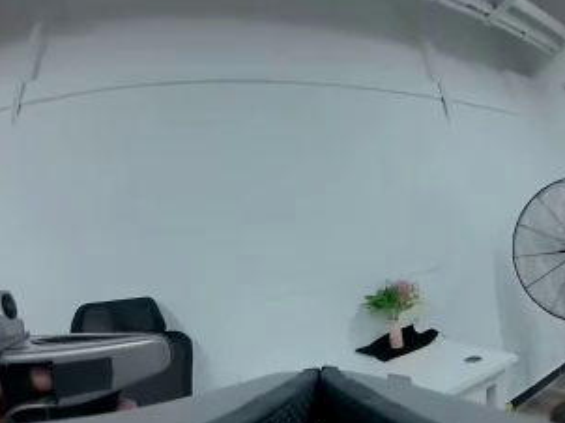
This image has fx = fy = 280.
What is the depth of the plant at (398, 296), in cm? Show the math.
Actual size: about 22.3 cm
Edge pixels: (373, 313), (415, 285)
Size in the image = sqrt((415 - 373)^2 + (313 - 285)^2) = 50 px
Distance = focal length * actual size / size in the image = 280 * 22.3 / 50 = 124.9 cm
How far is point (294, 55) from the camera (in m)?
1.415
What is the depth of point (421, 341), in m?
1.166
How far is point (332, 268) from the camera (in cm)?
127.6
